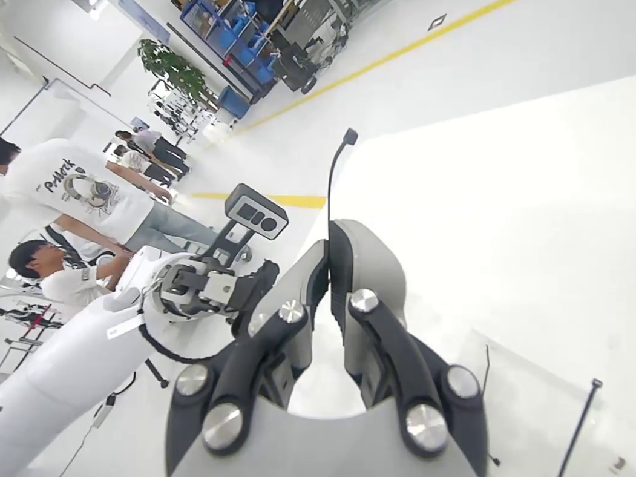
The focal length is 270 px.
> is the leafy plant at 159,59 over 0.75 feet wide
Answer yes or no.
Yes
> How far does the leafy plant at 159,59 lie from the point of view of this shot in feet? Leave out the unit.
15
